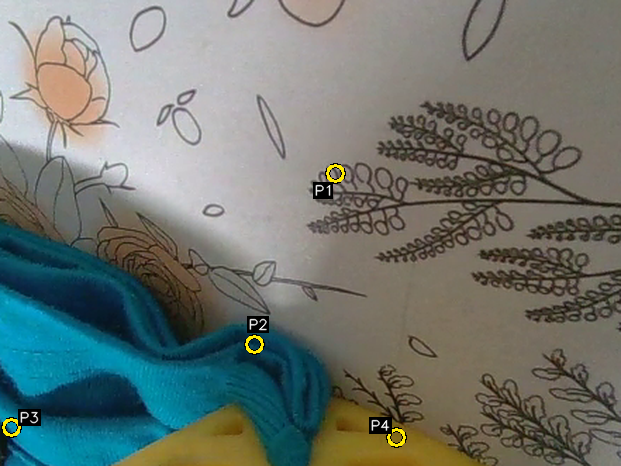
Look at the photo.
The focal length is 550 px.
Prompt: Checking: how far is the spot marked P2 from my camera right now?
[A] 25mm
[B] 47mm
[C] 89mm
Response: [C] 89mm

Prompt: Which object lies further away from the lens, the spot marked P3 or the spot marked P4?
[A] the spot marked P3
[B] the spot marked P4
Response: [A] the spot marked P3

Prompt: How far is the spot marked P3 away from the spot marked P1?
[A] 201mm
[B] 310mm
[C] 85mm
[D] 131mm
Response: [C] 85mm

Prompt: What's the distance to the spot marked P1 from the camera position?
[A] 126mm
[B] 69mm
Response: [B] 69mm

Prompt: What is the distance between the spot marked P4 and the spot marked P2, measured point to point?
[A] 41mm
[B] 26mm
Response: [B] 26mm

